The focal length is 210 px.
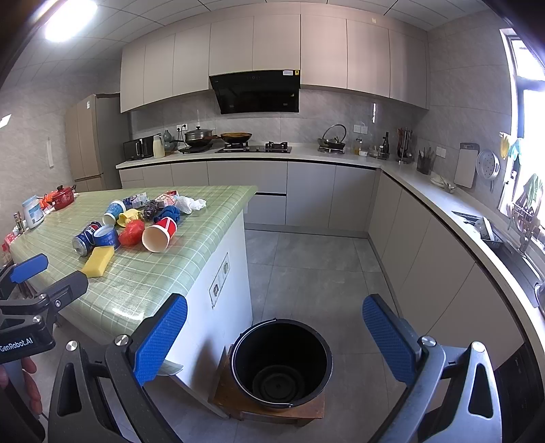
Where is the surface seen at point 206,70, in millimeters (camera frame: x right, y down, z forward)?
(-657, -1602, 1491)

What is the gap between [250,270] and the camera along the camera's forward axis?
65.08 inches

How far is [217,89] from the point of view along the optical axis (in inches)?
65.95

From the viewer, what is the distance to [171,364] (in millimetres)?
327

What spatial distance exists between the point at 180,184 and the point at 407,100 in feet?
8.019

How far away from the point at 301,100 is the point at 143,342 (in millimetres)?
2350

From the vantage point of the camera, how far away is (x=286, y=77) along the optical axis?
1.526 m

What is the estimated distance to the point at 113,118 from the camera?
1722mm

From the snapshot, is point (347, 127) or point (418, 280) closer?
point (418, 280)

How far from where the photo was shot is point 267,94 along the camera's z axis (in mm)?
1753

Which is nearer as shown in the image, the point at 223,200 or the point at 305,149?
the point at 223,200

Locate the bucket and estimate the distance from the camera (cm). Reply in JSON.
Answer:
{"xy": [238, 361], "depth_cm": 44.6}

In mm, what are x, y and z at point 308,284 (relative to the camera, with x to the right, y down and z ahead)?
(256, 368, 1517)

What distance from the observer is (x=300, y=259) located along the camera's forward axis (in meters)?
1.777

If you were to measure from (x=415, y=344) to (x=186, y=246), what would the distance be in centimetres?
46.6

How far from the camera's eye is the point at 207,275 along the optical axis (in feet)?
1.750

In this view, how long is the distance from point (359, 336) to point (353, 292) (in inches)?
15.32

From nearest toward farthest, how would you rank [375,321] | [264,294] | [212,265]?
[375,321], [212,265], [264,294]
